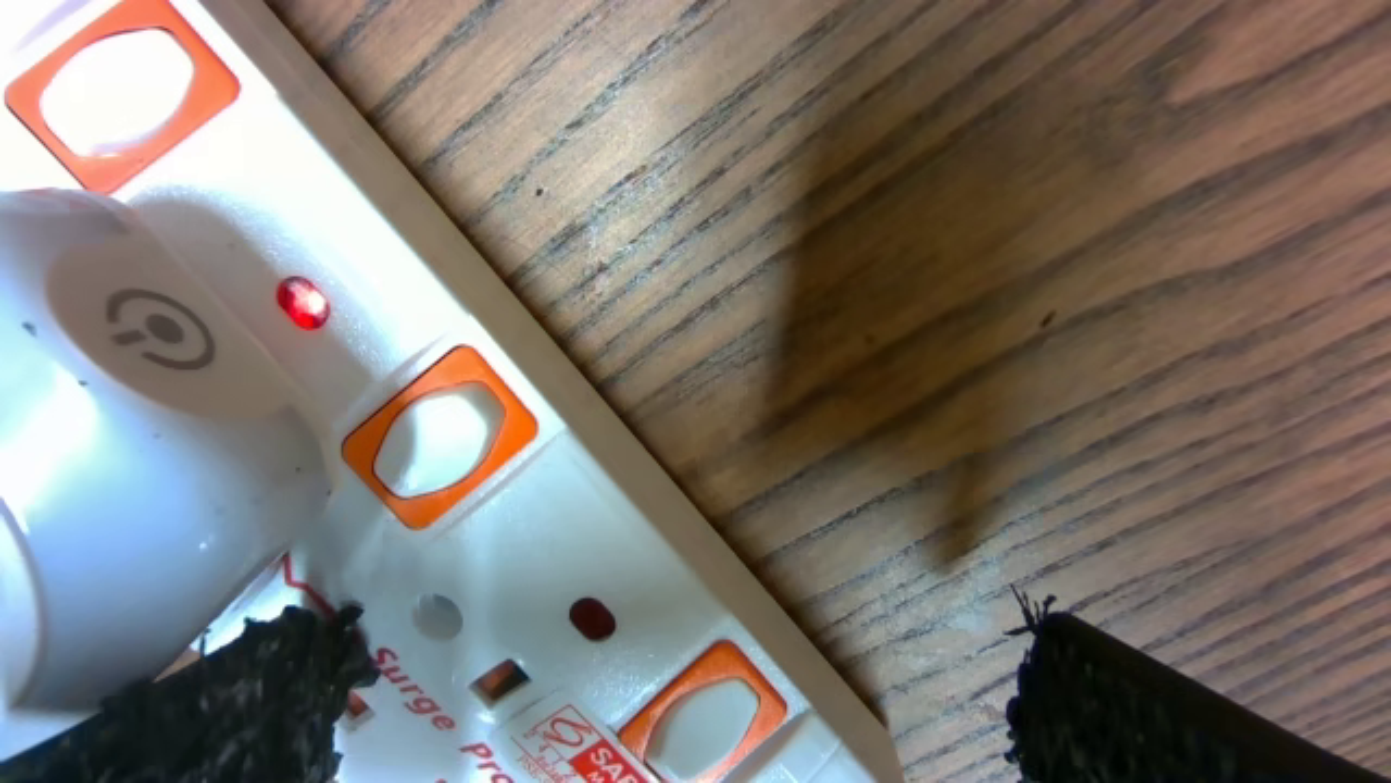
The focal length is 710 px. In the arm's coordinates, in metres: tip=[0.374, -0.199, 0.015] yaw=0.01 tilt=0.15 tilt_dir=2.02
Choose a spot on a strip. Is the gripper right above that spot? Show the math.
Strip: pixel (544, 568)
Spot straight below the gripper: (689, 632)
Error right in the image ≈ -0.019 m
Error up in the image ≈ 0.010 m
Image right, in the arm's axes = (cos(yaw), sin(yaw)) = (cos(0.01), sin(0.01)) = (1.000, 0.010)
Image up, in the arm's axes = (-sin(yaw), cos(yaw)) = (-0.010, 1.000)
Move = error right × image right + error up × image up = -0.019 × (1.000, 0.010) + 0.010 × (-0.010, 1.000) = (-0.019, 0.010) m
Target = tip + move = (0.374, -0.199) + (-0.019, 0.010) = (0.355, -0.189) m
Length of the move = √((-0.019)² + 0.010²) = 0.021 m
Lined up (within 0.02 m)? 0.021 ≥ 0.02, so no
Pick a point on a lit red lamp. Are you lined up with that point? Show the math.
Lit red lamp: pixel (301, 303)
Spot straight below the gripper: (689, 632)
Error right in the image ≈ -0.049 m
Error up in the image ≈ 0.045 m
Image right, in the arm's axes = (cos(yaw), sin(yaw)) = (cos(0.01), sin(0.01)) = (1.000, 0.010)
Image up, in the arm's axes = (-sin(yaw), cos(yaw)) = (-0.010, 1.000)
Move = error right × image right + error up × image up = -0.049 × (1.000, 0.010) + 0.045 × (-0.010, 1.000) = (-0.049, 0.045) m
Target = tip + move = (0.374, -0.199) + (-0.049, 0.045) = (0.325, -0.154) m
Length of the move = √((-0.049)² + 0.045²) = 0.067 m
Lined up (within 0.02 m)? 0.067 ≥ 0.02, so no
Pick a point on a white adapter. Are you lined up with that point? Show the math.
White adapter: pixel (109, 436)
Spot straight below the gripper: (689, 632)
Error right in the image ≈ -0.047 m
Error up in the image ≈ 0.039 m
Image right, in the arm's axes = (cos(yaw), sin(yaw)) = (cos(0.01), sin(0.01)) = (1.000, 0.010)
Image up, in the arm's axes = (-sin(yaw), cos(yaw)) = (-0.010, 1.000)
Move = error right × image right + error up × image up = -0.047 × (1.000, 0.010) + 0.039 × (-0.010, 1.000) = (-0.047, 0.039) m
Target = tip + move = (0.374, -0.199) + (-0.047, 0.039) = (0.327, -0.160) m
Length of the move = √((-0.047)² + 0.039²) = 0.061 m
Lined up (within 0.02 m)? 0.061 ≥ 0.02, so no
